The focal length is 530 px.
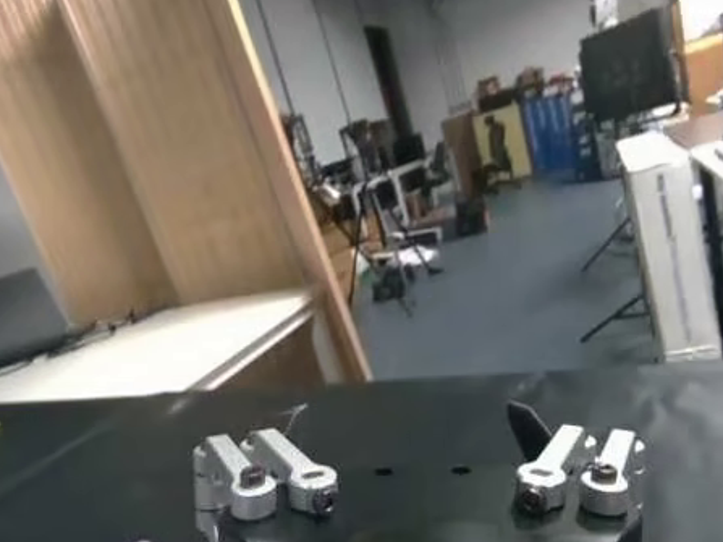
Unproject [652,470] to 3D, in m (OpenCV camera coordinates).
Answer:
(0.225, 0.153, 0.393)

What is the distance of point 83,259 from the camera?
83.80 inches

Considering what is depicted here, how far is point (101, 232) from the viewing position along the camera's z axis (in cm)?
207.2

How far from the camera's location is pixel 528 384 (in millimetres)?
574

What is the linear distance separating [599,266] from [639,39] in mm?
1729

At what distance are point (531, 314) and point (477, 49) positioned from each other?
183.21 inches

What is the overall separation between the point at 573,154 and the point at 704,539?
22.871ft

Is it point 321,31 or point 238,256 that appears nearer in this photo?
point 238,256

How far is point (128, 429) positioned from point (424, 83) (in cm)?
642.1

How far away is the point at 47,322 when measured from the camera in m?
1.655

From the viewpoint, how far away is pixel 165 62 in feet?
5.552

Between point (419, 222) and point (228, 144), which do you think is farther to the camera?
point (419, 222)

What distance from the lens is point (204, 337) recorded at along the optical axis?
4.208 ft

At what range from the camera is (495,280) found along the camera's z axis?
3673mm

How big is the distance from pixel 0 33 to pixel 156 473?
197.5 centimetres

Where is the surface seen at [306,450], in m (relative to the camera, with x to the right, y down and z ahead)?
(-0.061, 0.199, 0.586)

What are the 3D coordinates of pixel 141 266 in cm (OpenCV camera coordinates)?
(-84.0, -1.6, 207.1)

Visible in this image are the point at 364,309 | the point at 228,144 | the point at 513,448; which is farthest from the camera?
the point at 364,309

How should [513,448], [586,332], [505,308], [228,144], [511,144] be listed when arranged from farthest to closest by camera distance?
[511,144]
[505,308]
[586,332]
[228,144]
[513,448]

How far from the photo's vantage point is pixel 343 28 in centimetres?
654.1

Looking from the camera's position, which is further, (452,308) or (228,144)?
(452,308)

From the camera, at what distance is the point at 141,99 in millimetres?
1753

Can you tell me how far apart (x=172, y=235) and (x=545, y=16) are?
6022mm
